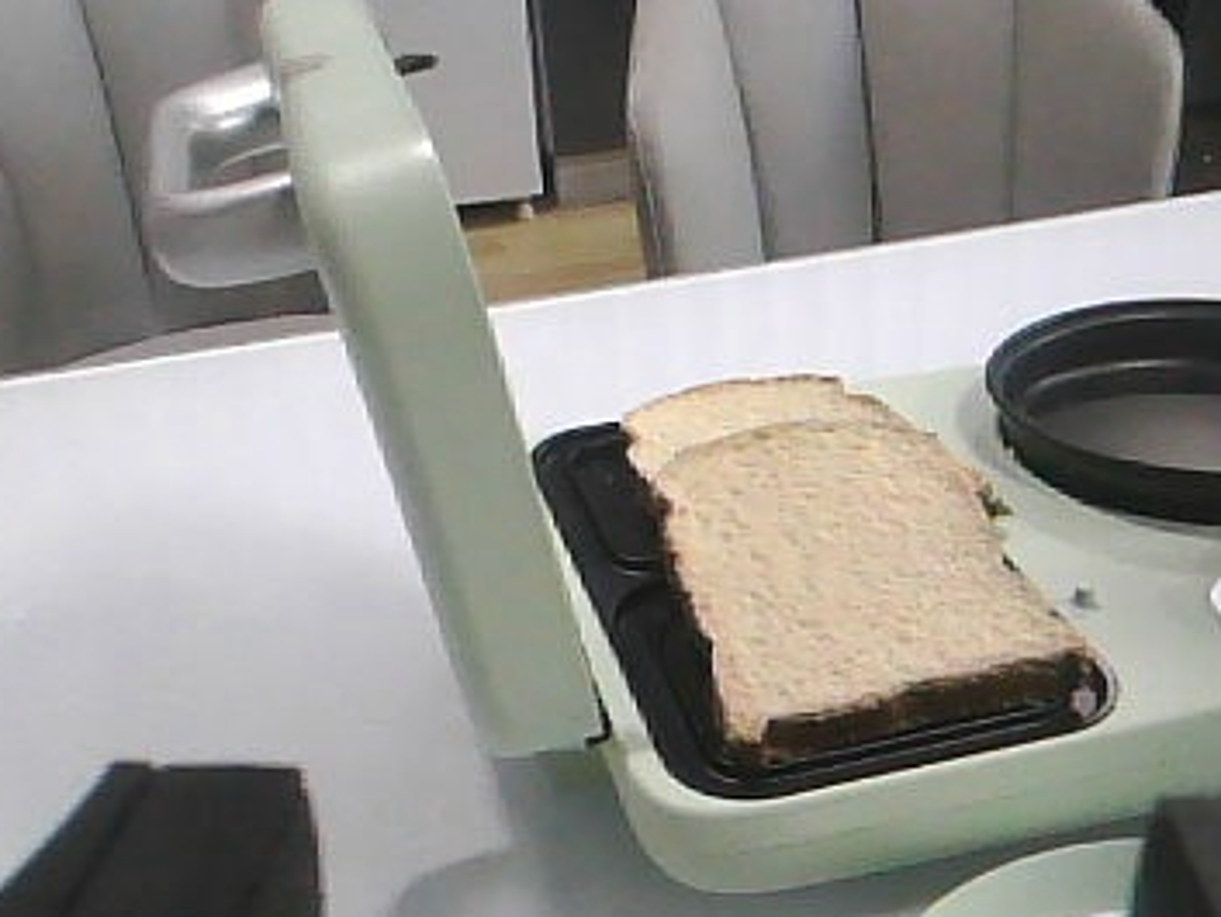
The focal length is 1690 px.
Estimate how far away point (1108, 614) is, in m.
0.530
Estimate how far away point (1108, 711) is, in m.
0.483
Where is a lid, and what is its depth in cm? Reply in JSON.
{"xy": [382, 216], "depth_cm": 35.1}
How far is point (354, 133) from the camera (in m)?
0.375
